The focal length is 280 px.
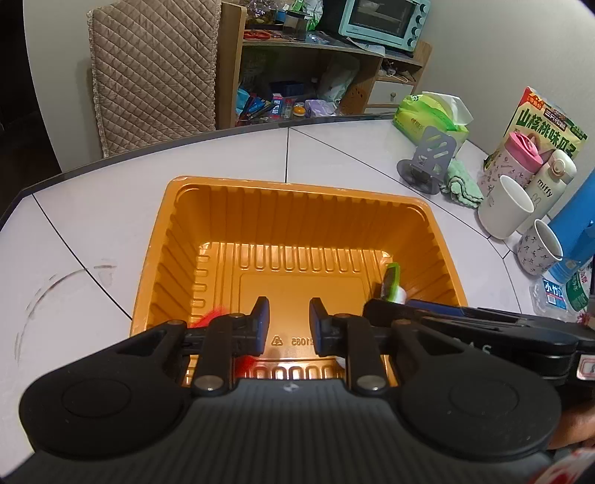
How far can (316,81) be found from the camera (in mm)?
1201

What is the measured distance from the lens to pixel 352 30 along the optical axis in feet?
2.742

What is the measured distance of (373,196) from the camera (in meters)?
0.278

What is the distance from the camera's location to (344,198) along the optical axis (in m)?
0.271

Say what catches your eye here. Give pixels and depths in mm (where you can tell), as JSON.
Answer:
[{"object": "white mug", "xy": [503, 212], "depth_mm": 349}, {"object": "tissue pack", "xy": [431, 115], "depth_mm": 466}, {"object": "patterned cup", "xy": [539, 247]}, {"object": "seed bag", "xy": [539, 123]}, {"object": "quilted chair", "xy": [152, 70], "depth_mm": 705}, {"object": "red snack", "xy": [214, 315]}]

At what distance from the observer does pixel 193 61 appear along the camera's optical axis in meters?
0.751

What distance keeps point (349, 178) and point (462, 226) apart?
204 mm

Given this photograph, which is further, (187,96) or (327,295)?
(187,96)

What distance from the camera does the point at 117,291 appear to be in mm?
232

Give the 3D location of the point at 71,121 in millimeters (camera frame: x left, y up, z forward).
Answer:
(947, 491, 840)

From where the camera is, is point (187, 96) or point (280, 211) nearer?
point (280, 211)

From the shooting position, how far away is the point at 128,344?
0.074m

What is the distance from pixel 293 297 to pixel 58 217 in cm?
31.3

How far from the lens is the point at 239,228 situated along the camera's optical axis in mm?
281

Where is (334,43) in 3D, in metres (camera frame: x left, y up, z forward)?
(-0.154, 0.685, 0.813)

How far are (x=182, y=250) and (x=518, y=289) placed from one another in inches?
19.00

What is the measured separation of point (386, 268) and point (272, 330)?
0.150 metres

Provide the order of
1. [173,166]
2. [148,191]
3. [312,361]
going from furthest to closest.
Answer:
1. [173,166]
2. [148,191]
3. [312,361]
